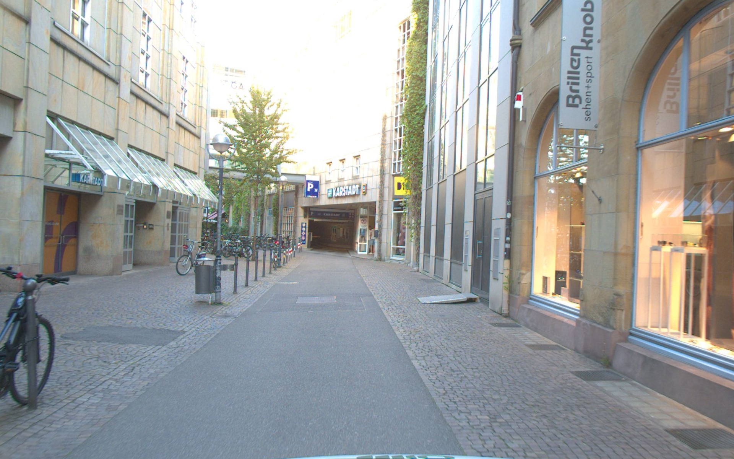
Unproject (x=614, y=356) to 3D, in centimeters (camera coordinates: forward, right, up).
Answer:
(724, 283, -146)

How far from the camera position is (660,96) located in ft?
24.0

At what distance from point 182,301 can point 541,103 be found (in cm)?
828

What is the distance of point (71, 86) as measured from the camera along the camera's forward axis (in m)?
15.2

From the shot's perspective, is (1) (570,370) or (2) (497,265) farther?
(2) (497,265)

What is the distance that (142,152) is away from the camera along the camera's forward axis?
20.9 m

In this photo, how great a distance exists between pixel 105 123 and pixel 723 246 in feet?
52.8

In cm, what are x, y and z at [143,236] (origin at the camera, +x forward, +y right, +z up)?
(2343, -870, -38)

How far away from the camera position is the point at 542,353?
317 inches

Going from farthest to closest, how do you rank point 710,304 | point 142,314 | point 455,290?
point 455,290 → point 142,314 → point 710,304

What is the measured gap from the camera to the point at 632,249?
7255 millimetres

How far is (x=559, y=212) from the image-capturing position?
1151cm

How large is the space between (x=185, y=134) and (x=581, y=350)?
2170 centimetres

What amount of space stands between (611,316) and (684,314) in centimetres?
80

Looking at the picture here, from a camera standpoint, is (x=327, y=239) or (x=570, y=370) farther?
(x=327, y=239)

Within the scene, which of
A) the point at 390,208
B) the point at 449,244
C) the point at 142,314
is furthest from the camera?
the point at 390,208

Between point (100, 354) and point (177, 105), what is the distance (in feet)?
63.9

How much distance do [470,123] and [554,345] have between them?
8.06m

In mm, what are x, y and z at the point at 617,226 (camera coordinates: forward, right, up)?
(7401, 2928, -7)

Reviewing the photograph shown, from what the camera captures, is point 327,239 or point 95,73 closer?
point 95,73

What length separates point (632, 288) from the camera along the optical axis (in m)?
7.24

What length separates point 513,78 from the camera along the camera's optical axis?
1174 centimetres

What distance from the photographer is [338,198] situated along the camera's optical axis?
40971 mm
